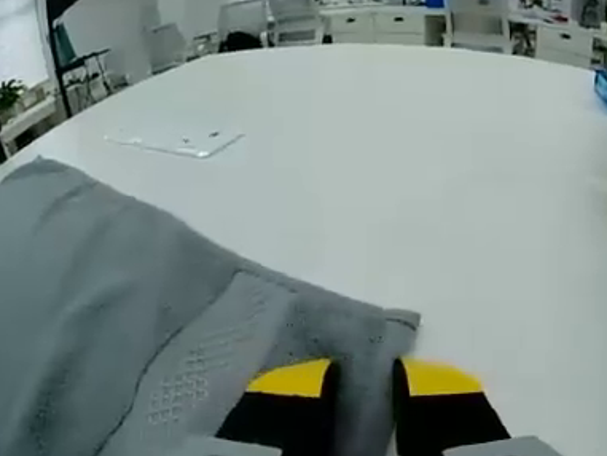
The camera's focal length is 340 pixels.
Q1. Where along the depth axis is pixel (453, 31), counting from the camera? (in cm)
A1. 193.8 cm

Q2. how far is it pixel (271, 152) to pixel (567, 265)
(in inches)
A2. 9.8 in

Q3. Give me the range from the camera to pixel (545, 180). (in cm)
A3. 19.9 cm

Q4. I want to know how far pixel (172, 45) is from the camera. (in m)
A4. 2.996 m

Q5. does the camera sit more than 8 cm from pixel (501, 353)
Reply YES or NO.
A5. YES

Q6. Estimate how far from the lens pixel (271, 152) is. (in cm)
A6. 29.8 cm

